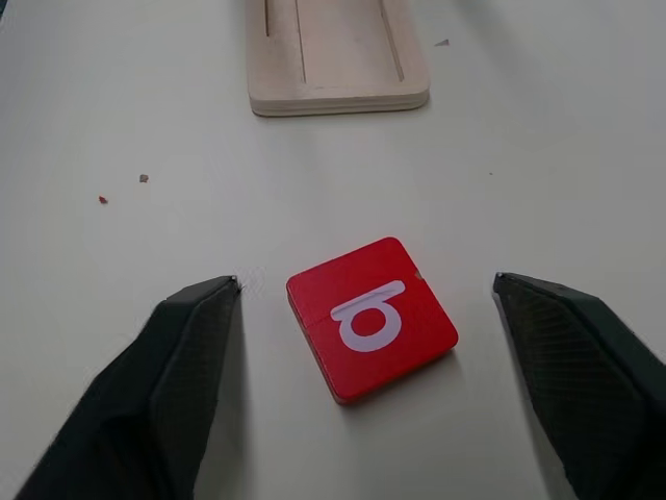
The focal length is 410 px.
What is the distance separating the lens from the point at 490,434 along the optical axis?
9.0 cm

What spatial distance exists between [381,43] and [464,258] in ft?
0.305

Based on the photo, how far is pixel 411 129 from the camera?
14.0cm

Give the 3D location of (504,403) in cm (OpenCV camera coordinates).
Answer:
(4.1, 3.5, 9.4)

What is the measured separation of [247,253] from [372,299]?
1.44 inches

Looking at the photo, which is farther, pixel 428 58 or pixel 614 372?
pixel 428 58

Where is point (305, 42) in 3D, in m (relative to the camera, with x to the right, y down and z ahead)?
(-0.008, -0.078, 0.152)

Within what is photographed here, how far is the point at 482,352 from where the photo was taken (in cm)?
9.9

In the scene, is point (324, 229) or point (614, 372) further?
point (324, 229)

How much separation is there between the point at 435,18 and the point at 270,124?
3.54 inches

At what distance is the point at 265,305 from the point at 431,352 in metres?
0.041

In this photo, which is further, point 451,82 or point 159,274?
point 451,82

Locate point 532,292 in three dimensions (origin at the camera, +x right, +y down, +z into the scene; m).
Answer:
(0.042, 0.008, 0.084)

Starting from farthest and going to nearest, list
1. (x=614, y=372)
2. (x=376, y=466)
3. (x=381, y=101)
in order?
(x=381, y=101) > (x=376, y=466) > (x=614, y=372)

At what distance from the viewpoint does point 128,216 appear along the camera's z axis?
0.116 m

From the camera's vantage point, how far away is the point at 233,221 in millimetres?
116

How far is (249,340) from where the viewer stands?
9.9 centimetres

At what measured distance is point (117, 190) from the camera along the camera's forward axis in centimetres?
12.0

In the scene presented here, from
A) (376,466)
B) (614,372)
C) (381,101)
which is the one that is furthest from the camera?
(381,101)

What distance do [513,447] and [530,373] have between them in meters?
0.020

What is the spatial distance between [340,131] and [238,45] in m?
0.057

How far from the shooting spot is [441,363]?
98mm

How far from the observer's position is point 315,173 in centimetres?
12.8
